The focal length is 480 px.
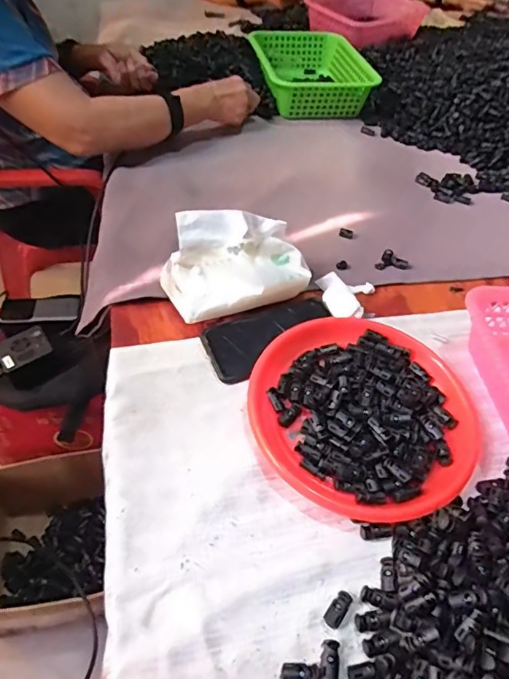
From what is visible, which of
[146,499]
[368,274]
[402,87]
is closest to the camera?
[146,499]

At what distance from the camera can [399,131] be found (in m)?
0.920

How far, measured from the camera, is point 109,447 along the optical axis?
1.529 ft

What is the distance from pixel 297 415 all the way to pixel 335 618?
0.182m

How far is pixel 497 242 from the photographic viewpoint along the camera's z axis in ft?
2.406

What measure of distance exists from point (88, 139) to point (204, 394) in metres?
0.441

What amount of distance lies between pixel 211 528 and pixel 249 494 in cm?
4.6

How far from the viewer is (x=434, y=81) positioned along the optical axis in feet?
3.301

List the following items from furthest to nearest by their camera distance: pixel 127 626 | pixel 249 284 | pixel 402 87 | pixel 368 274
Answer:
1. pixel 402 87
2. pixel 368 274
3. pixel 249 284
4. pixel 127 626

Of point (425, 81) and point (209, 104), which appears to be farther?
point (425, 81)

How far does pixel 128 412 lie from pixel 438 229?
53.7cm

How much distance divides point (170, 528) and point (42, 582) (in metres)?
0.526

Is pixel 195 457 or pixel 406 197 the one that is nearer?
pixel 195 457

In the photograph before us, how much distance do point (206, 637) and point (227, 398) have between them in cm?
21.6

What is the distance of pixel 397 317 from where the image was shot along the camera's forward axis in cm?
60.8

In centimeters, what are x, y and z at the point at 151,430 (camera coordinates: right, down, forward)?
(-10.3, 9.1, 48.0)

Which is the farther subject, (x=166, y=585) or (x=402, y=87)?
(x=402, y=87)

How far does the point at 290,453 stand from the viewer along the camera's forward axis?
46.6cm

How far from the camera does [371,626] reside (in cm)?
37.5

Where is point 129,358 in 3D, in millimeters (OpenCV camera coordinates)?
(-138, 21, 530)

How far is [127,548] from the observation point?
403mm

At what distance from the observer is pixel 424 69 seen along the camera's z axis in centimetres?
105.5

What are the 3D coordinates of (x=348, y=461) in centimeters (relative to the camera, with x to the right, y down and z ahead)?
(9.0, 11.6, 45.6)
